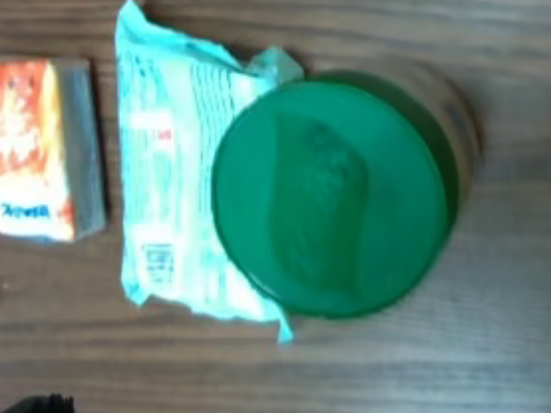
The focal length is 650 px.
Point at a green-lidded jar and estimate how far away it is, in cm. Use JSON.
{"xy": [349, 151], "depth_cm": 16.4}
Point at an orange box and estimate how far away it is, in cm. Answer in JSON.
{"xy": [24, 94], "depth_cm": 25.5}
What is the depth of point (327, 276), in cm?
17.4
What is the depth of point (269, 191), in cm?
17.4
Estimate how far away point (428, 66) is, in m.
0.233
